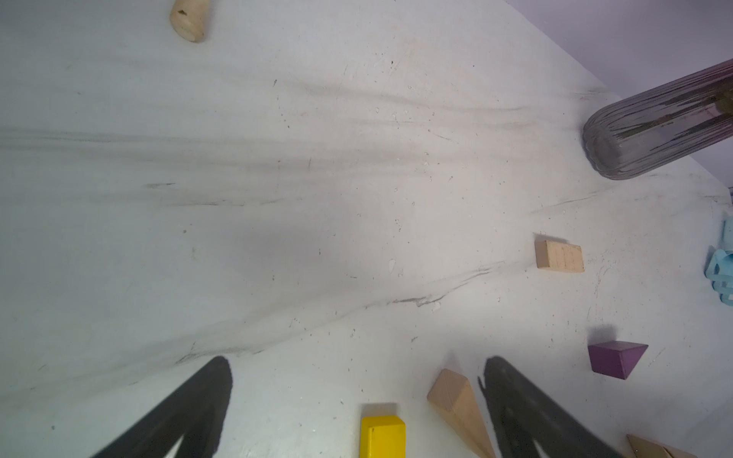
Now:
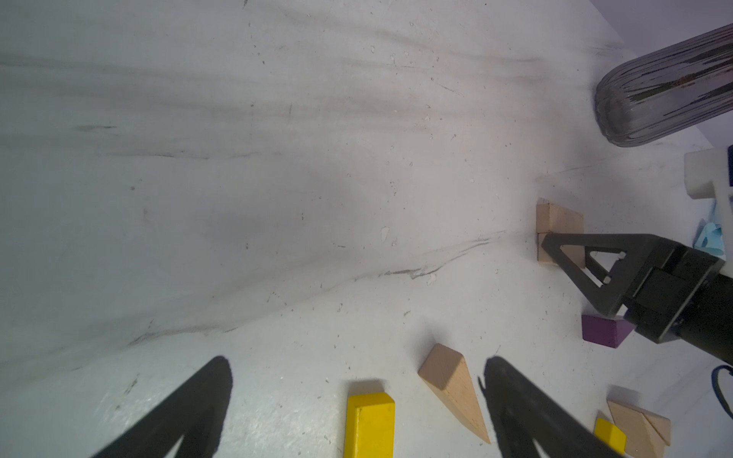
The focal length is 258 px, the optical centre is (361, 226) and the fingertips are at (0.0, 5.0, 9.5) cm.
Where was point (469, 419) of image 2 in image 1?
[476, 442]
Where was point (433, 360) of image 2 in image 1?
[440, 385]
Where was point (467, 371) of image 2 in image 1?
[472, 394]
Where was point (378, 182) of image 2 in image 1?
[385, 220]
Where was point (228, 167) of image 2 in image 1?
[259, 212]
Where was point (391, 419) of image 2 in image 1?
[402, 441]
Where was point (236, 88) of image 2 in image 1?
[267, 148]
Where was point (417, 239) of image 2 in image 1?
[421, 270]
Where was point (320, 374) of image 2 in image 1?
[336, 396]
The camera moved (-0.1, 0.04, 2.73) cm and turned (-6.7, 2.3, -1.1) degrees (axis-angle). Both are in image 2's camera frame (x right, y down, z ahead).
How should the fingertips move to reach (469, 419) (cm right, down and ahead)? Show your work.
In image 1: (476, 442)
Lens distortion: small
With the camera's turn undone = (476, 442) rotated by (6.7, -2.3, 1.1) degrees = (451, 394)
Parallax in y = 394 - 419 = -25 px
Pixels from centre = 394 - 226 = 168 px
Depth = (focal length * move down - pixels from centre * move ahead) / parallax = (258 * 0.04 - 168 * 2.73) / (-25) = (10.32 - 458.64) / (-25) = -448.32 / (-25) = 17.9 cm
Right of the camera ≈ 7.6 cm
Down from the camera ≈ 12.6 cm
Offset = (right, down, depth) - fingertips = (7.6, 12.6, 17.9) - (0.0, 5.0, 9.5) = (7.6, 7.6, 8.4) cm
Between the fingers? no
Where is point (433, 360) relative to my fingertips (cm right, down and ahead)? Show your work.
In image 1: (440, 385)
Lens distortion: small, but non-square pixels can throw off triangulation
Depth by eye ≈ 19.5 cm
Right of the camera ≈ 5.5 cm
Down from the camera ≈ 9.6 cm
Offset = (right, down, depth) - fingertips = (5.5, 9.6, 19.5) - (0.0, 5.0, 9.5) = (5.5, 4.6, 10.0) cm
Between the fingers? no
